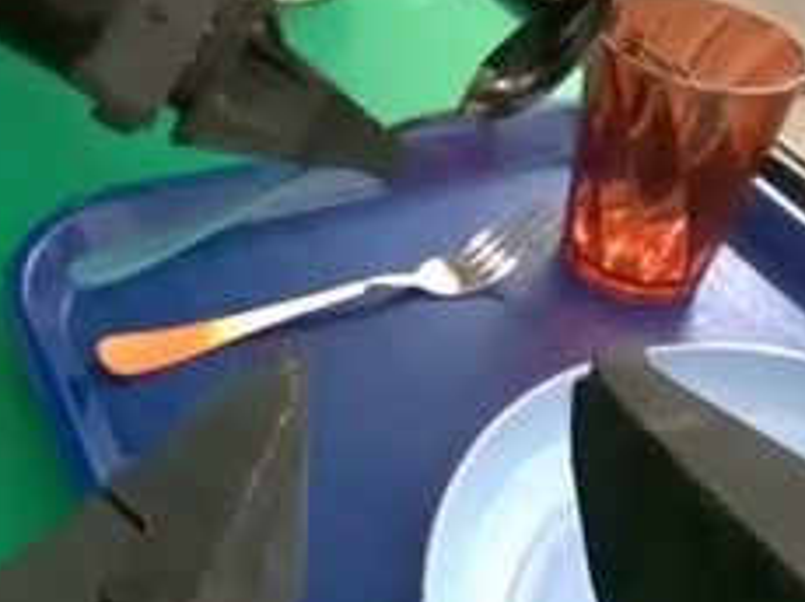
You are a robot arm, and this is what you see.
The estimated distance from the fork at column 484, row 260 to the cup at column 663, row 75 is 120 mm.
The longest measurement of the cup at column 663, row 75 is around 134 mm.
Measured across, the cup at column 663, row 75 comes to 75 mm.
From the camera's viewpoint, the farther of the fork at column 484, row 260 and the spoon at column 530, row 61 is the fork.
